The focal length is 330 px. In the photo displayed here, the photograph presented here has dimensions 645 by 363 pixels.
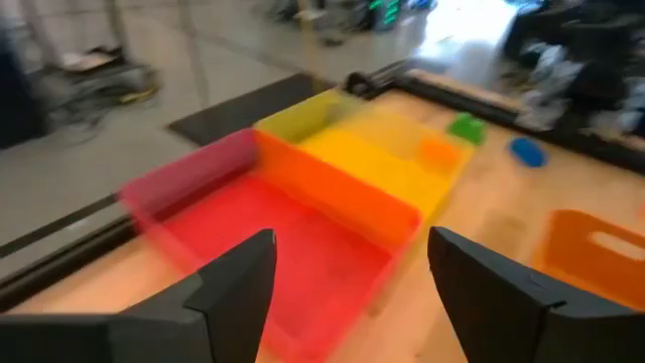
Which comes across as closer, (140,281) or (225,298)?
(225,298)

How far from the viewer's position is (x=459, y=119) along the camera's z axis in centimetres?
58.2

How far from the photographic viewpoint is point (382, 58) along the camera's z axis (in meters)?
3.618

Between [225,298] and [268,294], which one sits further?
[268,294]

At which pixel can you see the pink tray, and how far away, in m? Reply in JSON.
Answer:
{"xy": [323, 254], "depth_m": 0.357}

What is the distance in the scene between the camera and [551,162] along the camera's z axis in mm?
563

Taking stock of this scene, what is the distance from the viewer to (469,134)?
1.879 feet

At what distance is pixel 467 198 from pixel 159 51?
11.568 ft

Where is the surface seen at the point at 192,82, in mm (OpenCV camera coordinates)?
(-1097, -850, 2695)

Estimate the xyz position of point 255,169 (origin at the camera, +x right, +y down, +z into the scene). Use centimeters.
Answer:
(-9.8, -2.1, 46.0)

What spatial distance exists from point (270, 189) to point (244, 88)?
2.479 metres

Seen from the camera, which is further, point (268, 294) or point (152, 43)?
point (152, 43)

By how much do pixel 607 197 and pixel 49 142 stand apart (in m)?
2.457

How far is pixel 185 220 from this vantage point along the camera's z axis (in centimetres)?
37.4

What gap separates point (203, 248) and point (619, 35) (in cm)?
54.3

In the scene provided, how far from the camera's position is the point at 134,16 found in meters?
3.939

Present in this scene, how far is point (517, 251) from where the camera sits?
1.285ft

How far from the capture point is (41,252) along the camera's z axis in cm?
32.0
